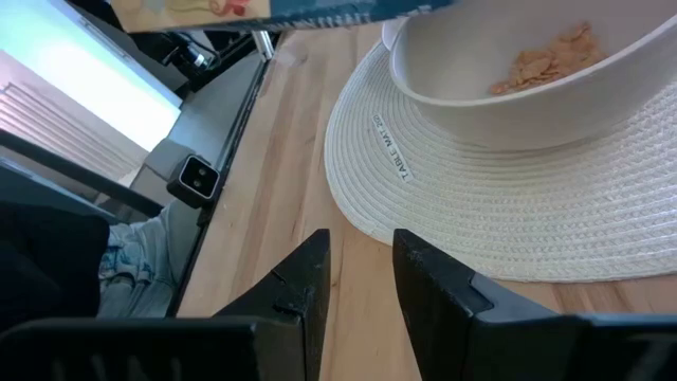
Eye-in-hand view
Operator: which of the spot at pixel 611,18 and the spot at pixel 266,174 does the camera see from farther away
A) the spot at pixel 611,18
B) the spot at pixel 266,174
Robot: B) the spot at pixel 266,174
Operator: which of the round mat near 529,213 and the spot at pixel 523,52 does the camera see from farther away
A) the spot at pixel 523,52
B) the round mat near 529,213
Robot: A) the spot at pixel 523,52
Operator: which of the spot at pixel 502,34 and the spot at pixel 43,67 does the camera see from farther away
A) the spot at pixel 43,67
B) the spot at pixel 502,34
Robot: A) the spot at pixel 43,67
